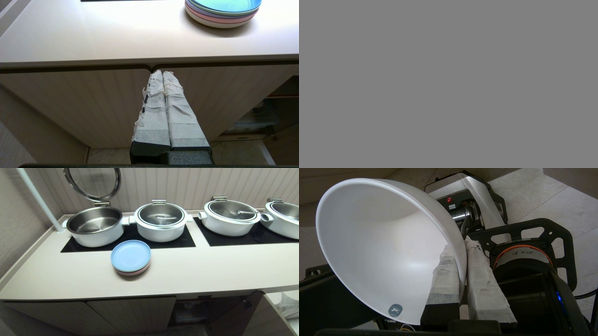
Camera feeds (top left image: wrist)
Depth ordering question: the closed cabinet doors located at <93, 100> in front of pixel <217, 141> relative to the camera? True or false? true
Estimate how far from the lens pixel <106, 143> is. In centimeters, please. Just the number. 93.7
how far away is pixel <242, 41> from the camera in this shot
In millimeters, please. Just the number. 387
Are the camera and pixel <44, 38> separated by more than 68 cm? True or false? false
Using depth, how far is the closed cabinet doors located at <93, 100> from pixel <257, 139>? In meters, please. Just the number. 1.187
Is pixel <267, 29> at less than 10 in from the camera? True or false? false
